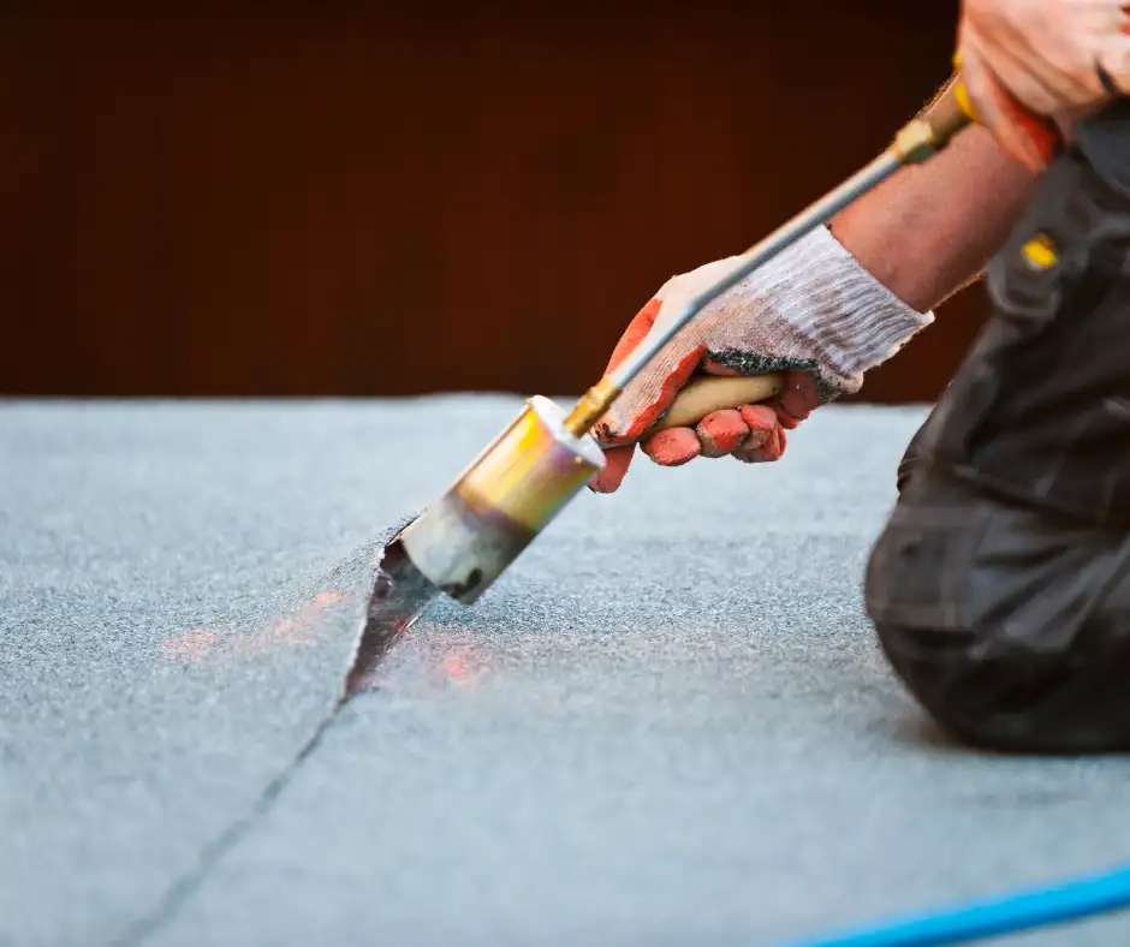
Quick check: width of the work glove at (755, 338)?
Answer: About 0.4 ft, judging by the image.
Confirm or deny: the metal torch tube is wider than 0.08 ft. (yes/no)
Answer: No.
